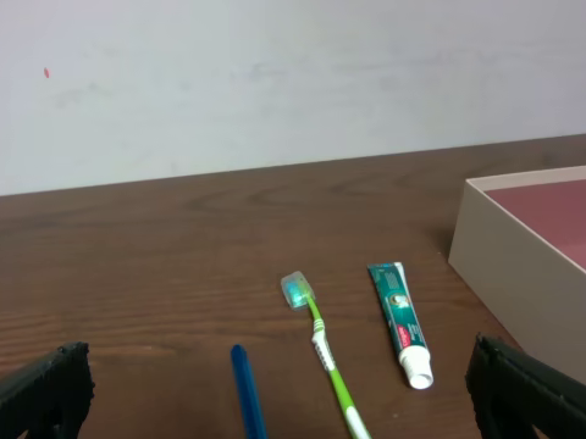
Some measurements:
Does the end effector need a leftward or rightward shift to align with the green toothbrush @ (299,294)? Right
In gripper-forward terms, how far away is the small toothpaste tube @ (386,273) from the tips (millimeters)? 237mm
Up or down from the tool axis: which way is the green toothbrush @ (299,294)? Down
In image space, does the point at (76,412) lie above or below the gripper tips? Below
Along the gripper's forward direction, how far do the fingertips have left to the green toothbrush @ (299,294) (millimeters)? 220mm
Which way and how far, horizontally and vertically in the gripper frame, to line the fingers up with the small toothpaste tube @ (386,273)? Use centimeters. 10.5cm right and 13.3cm down
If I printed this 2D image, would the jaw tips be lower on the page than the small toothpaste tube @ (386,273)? Yes
